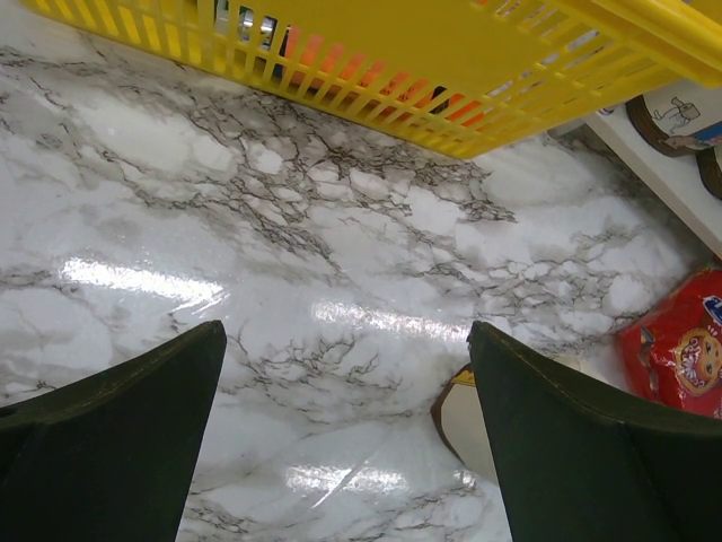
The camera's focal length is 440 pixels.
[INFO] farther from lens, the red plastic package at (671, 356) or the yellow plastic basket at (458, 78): the red plastic package
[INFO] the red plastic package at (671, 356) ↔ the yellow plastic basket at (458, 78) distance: 34.7 cm
